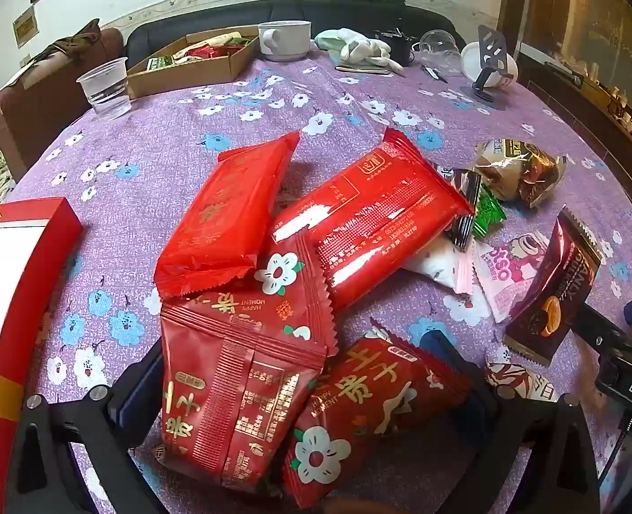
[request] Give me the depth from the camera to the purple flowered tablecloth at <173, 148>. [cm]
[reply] around 19.6 centimeters
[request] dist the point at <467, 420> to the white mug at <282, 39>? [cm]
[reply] around 46.0 centimeters
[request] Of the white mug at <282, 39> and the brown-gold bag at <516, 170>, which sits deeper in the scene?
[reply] the white mug
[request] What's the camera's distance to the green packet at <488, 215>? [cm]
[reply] around 14.1 centimeters
